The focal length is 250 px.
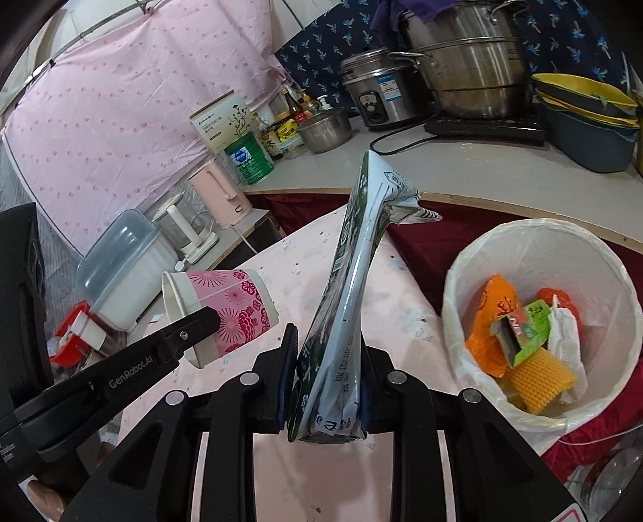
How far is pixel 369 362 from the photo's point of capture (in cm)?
8.4

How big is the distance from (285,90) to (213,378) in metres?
1.152

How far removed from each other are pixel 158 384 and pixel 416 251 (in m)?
0.689

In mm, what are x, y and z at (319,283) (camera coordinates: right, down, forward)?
(-5, 19, 367)

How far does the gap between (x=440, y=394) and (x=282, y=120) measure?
3.875 feet

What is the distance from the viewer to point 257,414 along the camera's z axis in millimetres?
66

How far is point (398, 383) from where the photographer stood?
72 mm

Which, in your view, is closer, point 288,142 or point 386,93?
point 386,93

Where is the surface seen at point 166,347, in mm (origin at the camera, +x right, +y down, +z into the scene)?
(-72, 35, 93)

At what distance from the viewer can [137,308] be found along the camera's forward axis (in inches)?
27.05

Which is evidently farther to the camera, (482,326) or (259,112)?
(259,112)

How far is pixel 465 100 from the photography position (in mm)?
354

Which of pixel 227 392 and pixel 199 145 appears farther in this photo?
pixel 199 145

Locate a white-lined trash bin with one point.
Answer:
(538, 233)

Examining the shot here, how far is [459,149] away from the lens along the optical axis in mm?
401

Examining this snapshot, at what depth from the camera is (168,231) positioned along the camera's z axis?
0.758m

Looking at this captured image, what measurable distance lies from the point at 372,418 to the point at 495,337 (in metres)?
0.214

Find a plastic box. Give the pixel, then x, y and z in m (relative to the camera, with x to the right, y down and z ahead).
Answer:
(124,265), at (-0.639, -0.015, 0.615)

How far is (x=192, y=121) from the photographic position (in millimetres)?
682
